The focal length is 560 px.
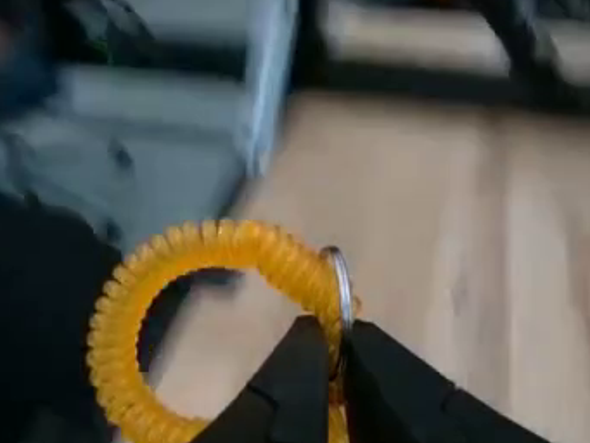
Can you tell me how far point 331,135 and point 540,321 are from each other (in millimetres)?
213

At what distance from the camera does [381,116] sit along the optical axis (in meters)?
0.47

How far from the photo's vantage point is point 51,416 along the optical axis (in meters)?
0.27

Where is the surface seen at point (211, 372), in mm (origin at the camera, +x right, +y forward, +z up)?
(-44, 289, -79)

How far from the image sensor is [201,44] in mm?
524

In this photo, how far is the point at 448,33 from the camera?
1.771 ft

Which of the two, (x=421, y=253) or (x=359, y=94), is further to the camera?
(x=359, y=94)

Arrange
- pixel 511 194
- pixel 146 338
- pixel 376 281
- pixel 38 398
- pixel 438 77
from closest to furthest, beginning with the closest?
pixel 38 398 < pixel 146 338 < pixel 376 281 < pixel 511 194 < pixel 438 77

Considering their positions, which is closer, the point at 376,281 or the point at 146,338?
the point at 146,338

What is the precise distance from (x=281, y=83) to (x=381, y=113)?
102 mm

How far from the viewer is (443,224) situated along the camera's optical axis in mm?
371

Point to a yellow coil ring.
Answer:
[213,331]

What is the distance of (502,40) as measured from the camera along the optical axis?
43.2 centimetres

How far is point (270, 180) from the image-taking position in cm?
40.7

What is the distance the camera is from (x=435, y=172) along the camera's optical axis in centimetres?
41.4

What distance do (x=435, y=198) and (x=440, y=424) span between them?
340 millimetres

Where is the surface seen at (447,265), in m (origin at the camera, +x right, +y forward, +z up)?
(0.093, 0.344, -0.027)
